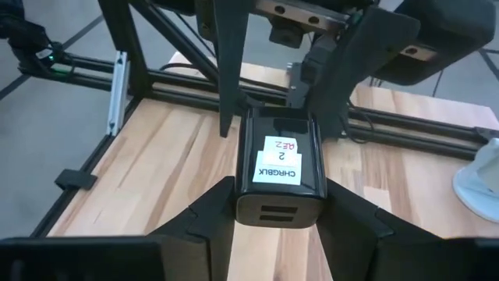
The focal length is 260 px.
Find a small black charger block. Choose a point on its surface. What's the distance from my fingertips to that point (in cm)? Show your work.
Where the fingertips would meet: pixel (275, 186), depth ≈ 10.9 cm
Small black charger block: pixel (281, 190), depth ≈ 8.0 cm
Ahead = object depth − fingertip depth = 8.0 − 10.9 = -2.9 cm
Right of the fingertips ≈ -0.1 cm
Down from the fingertips ≈ -0.4 cm
Straight-line distance = √(ahead² + right² + down²) = √((-2.9)² + (-0.1)² + (-0.4)²) = 2.9 cm
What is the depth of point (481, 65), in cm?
215.6
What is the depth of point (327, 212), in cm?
8.8
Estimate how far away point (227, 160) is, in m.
0.45
